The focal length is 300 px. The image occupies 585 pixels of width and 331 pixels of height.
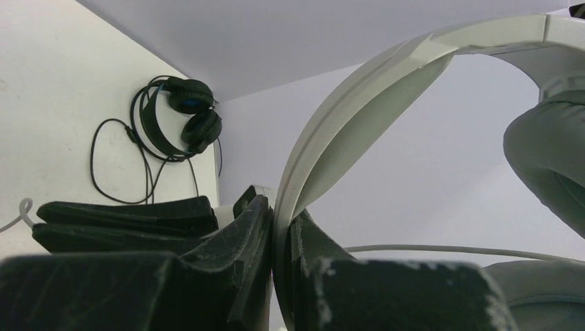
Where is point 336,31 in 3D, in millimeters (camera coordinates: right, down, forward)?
(106, -322, 694)

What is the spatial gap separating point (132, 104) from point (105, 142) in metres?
0.11

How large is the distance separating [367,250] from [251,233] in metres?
0.70

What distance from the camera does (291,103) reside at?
2.918 ft

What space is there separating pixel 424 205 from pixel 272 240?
693 millimetres

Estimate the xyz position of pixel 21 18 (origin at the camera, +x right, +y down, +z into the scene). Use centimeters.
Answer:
(-39.3, -22.0, 43.2)

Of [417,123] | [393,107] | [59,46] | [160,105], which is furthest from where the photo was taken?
[417,123]

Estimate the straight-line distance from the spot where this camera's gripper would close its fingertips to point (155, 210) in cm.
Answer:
14.5

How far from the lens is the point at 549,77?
0.404ft

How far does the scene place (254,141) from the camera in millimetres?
905

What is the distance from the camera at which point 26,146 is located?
1.331ft

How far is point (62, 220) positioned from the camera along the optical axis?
20.1 cm

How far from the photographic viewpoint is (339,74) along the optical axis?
2.803 ft

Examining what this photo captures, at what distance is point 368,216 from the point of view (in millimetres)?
754

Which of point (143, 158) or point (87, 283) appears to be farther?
point (143, 158)

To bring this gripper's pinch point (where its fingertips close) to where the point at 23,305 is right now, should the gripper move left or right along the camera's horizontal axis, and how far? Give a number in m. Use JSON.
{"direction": "left", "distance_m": 0.023}

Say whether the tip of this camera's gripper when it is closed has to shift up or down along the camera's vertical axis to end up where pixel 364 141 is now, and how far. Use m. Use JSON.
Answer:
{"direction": "up", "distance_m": 0.029}

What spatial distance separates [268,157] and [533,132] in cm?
77.1

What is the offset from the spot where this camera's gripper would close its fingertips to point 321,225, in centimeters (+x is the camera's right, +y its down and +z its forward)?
(8.7, 13.2, 63.9)

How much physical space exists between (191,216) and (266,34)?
1.795 feet

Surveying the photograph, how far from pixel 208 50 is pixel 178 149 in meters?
0.25

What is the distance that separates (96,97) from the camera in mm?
526

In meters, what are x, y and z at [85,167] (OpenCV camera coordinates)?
(-0.334, -0.002, 0.481)

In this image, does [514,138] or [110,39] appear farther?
[110,39]

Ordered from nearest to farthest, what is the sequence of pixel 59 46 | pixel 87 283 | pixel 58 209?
1. pixel 87 283
2. pixel 58 209
3. pixel 59 46

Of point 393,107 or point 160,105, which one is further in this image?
point 160,105

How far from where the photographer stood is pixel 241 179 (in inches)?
35.24
